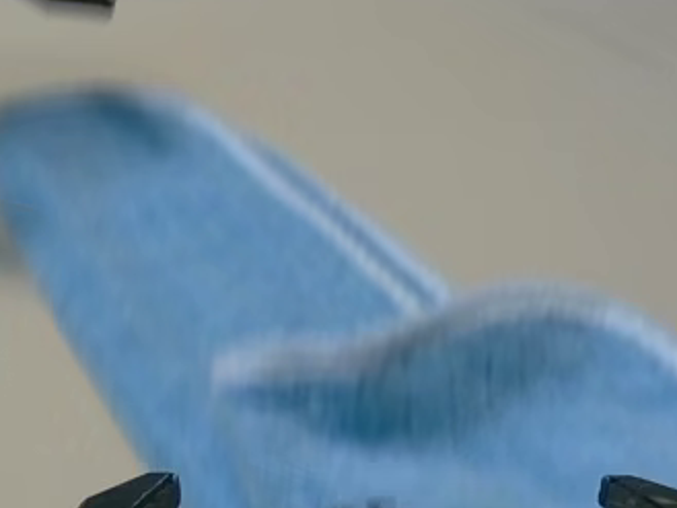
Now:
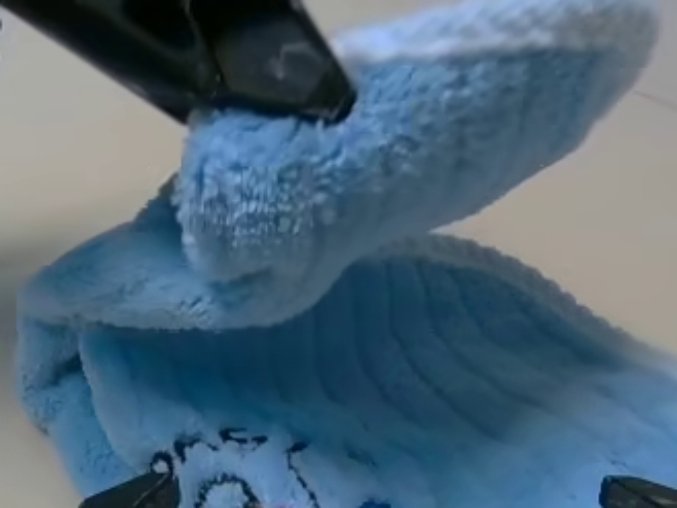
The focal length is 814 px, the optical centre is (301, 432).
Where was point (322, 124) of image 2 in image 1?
moved
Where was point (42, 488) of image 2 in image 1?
out of view
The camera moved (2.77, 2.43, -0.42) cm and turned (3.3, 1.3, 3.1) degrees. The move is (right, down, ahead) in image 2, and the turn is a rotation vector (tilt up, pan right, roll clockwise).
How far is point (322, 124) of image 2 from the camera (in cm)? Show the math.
Same point in image 1: it moved, so can't triangulate
Estimated depth: about 14.3 cm
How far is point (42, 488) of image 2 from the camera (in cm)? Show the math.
Same point in image 1: out of view, so can't triangulate
Estimated depth: about 22.7 cm
